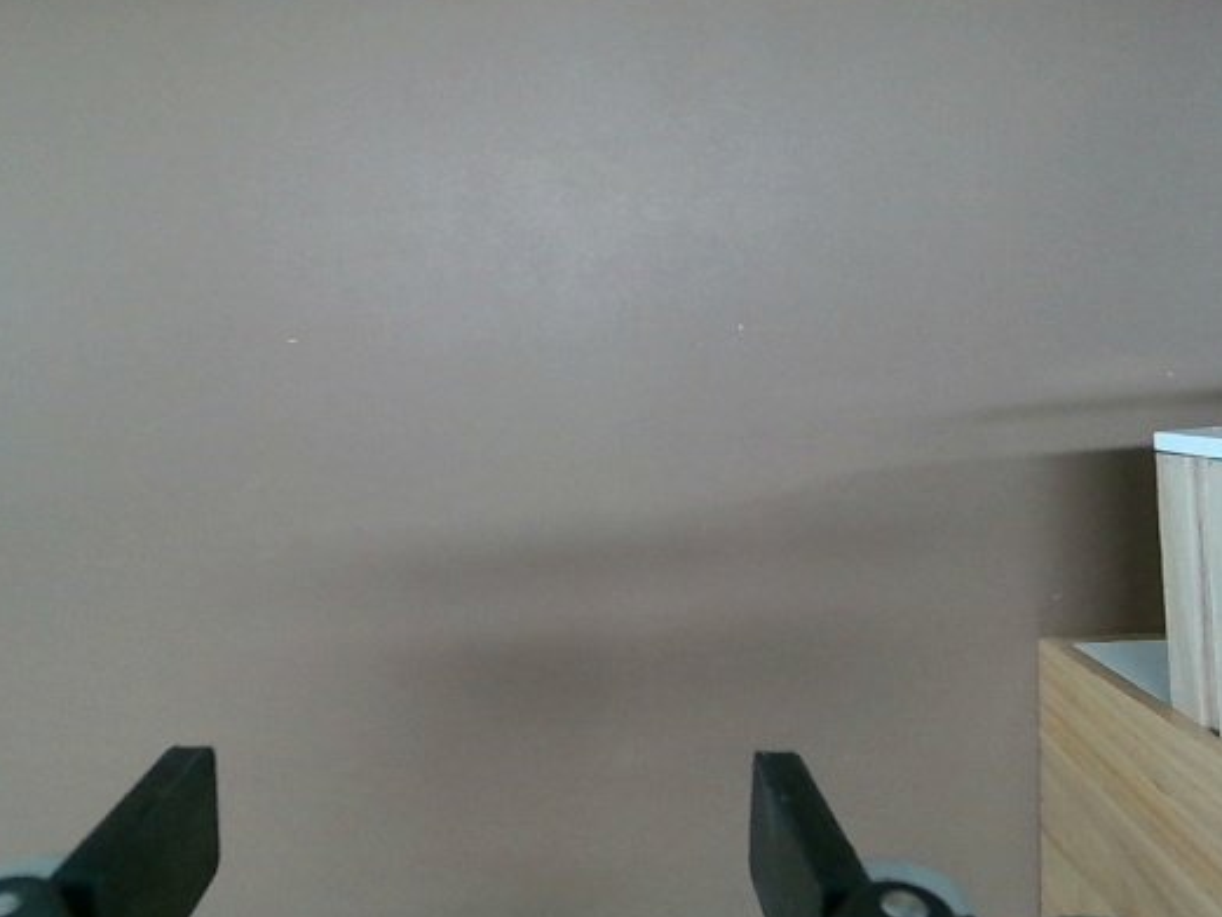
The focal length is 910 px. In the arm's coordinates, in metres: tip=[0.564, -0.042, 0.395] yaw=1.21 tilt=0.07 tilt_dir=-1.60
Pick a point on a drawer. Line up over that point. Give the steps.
Drawer: pixel (1216, 606)
Where the gripper would land: (573, 456)
Error right in the picture ≈ 0.309 m
Error up in the picture ≈ -0.058 m
Picture right, in the arm's axes = (cos(yaw), sin(yaw)) = (cos(1.21), sin(1.21)) = (0.353, 0.936)
Picture up, in the arm's axes = (-sin(yaw), cos(yaw)) = (-0.936, 0.353)
Move = error right × picture right + error up × picture up = 0.309 × (0.353, 0.936) + (-0.058) × (-0.936, 0.353) = (0.163, 0.269) m
New position = tip + move = (0.564, -0.042) + (0.163, 0.269) = (0.727, 0.227) m
Distance to move = √(0.163² + 0.269²) = 0.315 m
Lined up before moving (within 0.02 m)? 0.315 ≥ 0.02, so no
